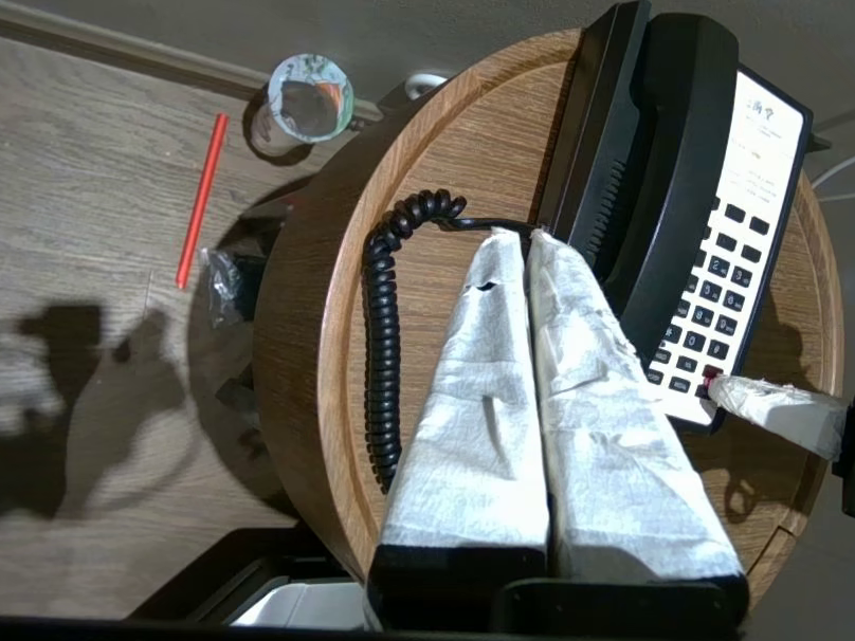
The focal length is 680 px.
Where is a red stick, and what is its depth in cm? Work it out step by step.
Location: (200, 200)
Endpoints: (178, 287), (223, 113)
Apparent size = sqrt((223 - 178)^2 + (287 - 113)^2) = 180 px
True size ≈ 23.7 cm
Depth = focal length * true size / apparent size = 680 * 23.7 / 180 = 89.5 cm
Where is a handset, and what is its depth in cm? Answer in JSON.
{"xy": [669, 164], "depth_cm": 32.9}
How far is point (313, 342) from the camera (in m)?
0.335
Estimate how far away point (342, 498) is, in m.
0.335
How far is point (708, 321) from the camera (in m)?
0.398
